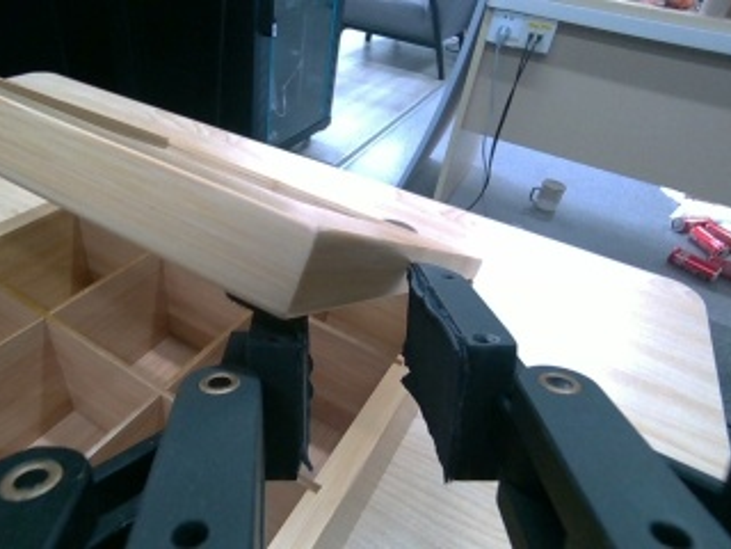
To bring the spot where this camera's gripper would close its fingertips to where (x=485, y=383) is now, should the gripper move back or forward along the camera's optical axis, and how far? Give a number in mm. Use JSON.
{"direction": "back", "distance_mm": 36}

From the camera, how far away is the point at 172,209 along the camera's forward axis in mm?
81

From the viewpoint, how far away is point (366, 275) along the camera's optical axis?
0.295ft

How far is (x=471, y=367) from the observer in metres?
0.075

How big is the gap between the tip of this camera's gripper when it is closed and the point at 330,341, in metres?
0.117

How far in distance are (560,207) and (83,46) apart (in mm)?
1754

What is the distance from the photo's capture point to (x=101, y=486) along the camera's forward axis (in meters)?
0.059

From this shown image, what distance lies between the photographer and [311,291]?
3.09 inches

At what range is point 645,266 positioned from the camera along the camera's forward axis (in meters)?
1.770

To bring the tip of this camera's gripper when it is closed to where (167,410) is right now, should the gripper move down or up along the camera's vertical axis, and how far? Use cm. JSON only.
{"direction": "down", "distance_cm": 4.4}

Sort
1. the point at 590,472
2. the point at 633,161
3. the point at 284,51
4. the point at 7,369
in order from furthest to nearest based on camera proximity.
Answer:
the point at 284,51, the point at 633,161, the point at 7,369, the point at 590,472

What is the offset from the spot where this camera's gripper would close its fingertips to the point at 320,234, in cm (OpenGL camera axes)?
(-0.5, 1.4, 4.0)

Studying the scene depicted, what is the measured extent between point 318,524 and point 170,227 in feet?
0.374

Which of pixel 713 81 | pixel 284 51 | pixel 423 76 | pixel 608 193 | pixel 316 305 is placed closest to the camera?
pixel 316 305

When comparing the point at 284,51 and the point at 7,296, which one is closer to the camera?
the point at 7,296

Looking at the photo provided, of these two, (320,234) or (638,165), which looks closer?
(320,234)

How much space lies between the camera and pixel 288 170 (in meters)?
0.503

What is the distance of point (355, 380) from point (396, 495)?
64mm

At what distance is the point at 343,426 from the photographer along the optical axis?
10.00 inches

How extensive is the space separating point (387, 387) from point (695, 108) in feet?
5.013

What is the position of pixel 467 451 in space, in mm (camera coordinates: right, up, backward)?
(16, -28, -80)

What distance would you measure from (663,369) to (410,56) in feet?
12.047

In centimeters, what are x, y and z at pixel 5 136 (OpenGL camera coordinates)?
(-7.4, 2.8, -9.4)

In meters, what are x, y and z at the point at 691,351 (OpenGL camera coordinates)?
(0.231, -0.055, -0.375)

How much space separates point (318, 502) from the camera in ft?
0.525

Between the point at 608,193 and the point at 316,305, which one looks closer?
the point at 316,305
